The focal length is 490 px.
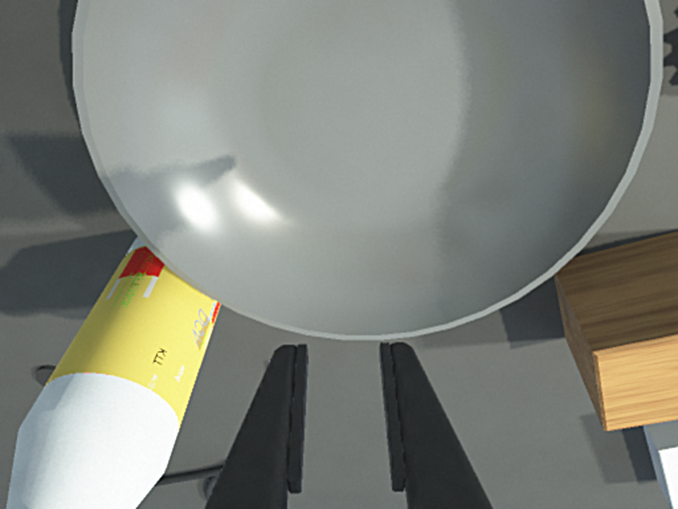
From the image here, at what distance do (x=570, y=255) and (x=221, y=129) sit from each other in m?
0.135

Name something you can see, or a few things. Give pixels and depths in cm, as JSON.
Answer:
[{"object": "bottle", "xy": [115, 394], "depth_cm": 15.4}, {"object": "bowl", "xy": [366, 146], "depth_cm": 19.0}, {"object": "block", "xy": [625, 329], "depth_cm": 18.6}]

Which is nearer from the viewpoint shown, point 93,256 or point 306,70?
point 306,70

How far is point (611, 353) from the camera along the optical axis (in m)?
0.182

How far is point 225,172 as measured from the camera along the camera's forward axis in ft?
0.637

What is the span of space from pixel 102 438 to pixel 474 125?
0.530 feet

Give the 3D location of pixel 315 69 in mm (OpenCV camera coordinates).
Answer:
(-8, -65, 173)

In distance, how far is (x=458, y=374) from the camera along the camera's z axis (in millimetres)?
279

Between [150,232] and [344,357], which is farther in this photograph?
[344,357]

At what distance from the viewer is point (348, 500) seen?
1.240 feet

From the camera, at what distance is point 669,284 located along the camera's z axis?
19.3cm

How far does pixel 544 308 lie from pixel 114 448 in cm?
19.7

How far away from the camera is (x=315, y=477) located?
359mm

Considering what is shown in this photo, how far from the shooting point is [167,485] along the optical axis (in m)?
0.377

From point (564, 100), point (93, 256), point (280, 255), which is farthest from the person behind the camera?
point (93, 256)

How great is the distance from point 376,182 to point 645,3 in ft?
0.338

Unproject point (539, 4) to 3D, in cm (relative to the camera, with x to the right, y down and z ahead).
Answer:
(6.0, -7.5, 14.8)

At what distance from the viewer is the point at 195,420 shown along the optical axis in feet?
1.050
